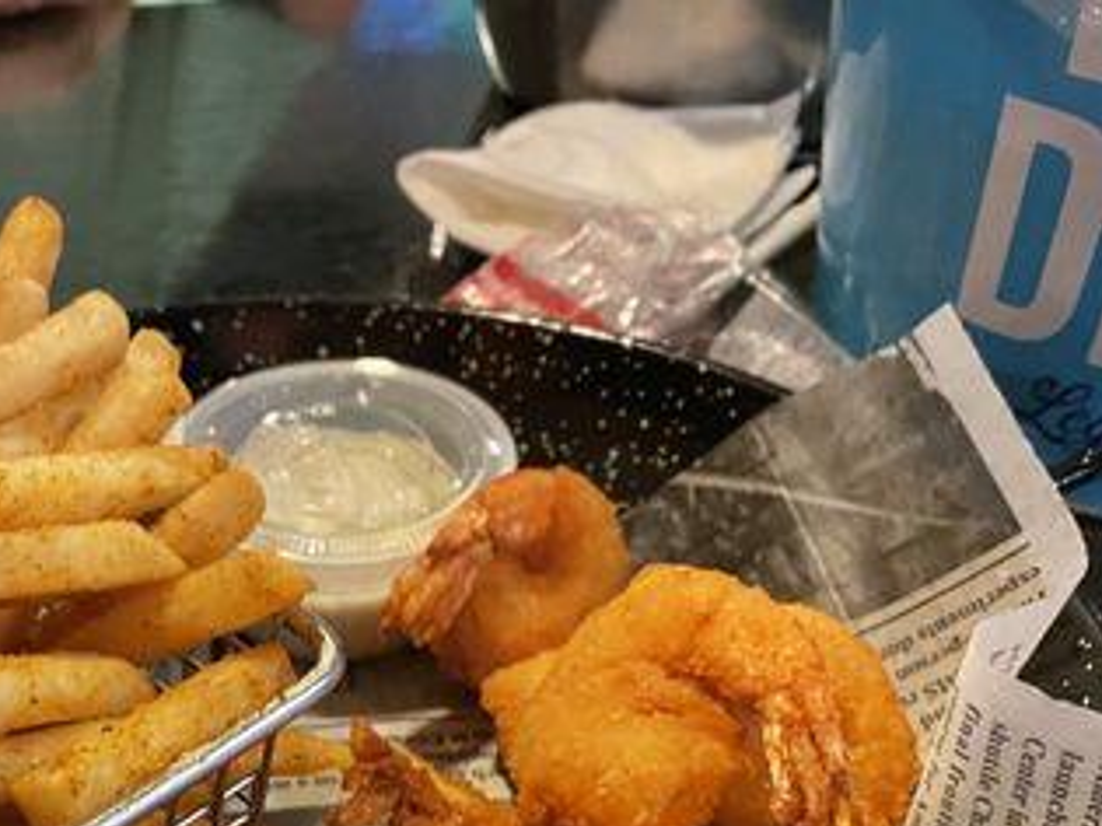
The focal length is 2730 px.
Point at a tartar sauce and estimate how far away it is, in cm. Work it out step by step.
Location: (344, 477)
Opposite edges: (243, 463), (456, 488)
Size in the image = sqrt((456 - 243)^2 + (488 - 463)^2) = 214 px
Real size: about 4.1 cm
Distance from the camera = focal length * real size / size in the image = 2730 * 4.1 / 214 = 52.3 cm
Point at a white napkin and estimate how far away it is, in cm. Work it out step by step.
Location: (603, 169)
Opposite edges: (404, 190), (795, 141)
Size in the image = sqrt((795 - 404)^2 + (190 - 141)^2) = 394 px
Real size: about 9.3 cm
Distance from the camera = focal length * real size / size in the image = 2730 * 9.3 / 394 = 64.4 cm
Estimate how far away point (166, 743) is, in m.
0.390
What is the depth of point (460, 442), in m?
0.525
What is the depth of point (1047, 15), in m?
0.466
